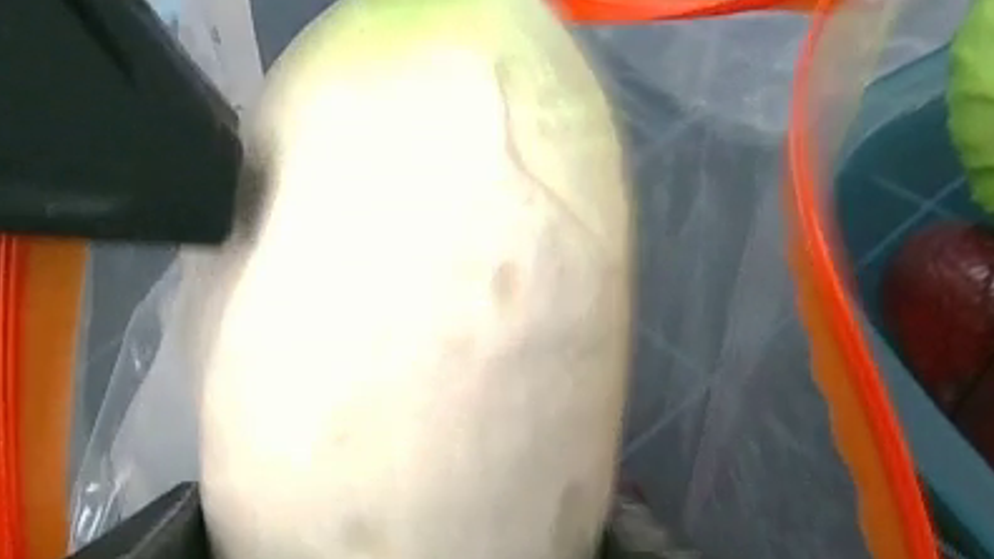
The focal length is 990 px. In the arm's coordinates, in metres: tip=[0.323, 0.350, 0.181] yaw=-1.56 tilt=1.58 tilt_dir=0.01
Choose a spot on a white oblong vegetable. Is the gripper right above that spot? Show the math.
White oblong vegetable: pixel (415, 382)
Where the gripper would land: (397, 518)
Gap right in the image ≈ 0.016 m
Gap up in the image ≈ -0.013 m (as if seen from straight overhead; perspective puts the point's pixel above the landing spot)
Image right, in the arm's axes = (cos(yaw), sin(yaw)) = (cos(-1.56), sin(-1.56)) = (0.011, -1.000)
Image up, in the arm's axes = (-sin(yaw), cos(yaw)) = (1.000, 0.011)
Move = gap right * image right + gap up * image up = 0.016 * (0.011, -1.000) + (-0.013) * (1.000, 0.011) = (-0.013, -0.016) m
Target = tip + move = (0.323, 0.350) + (-0.013, -0.016) = (0.310, 0.334) m
Distance to move = sqrt((-0.013)^2 + (-0.016)^2) = 0.021 m
Lined up (within 0.02 m)? 0.021 >= 0.02, so no
